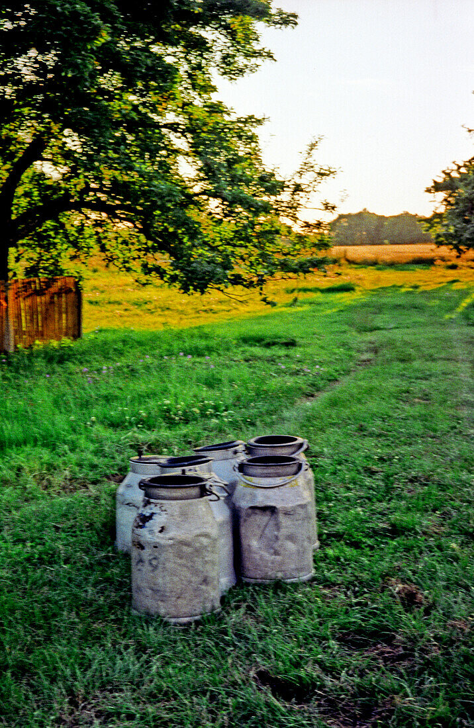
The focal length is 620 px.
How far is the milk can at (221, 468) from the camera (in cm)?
337.5
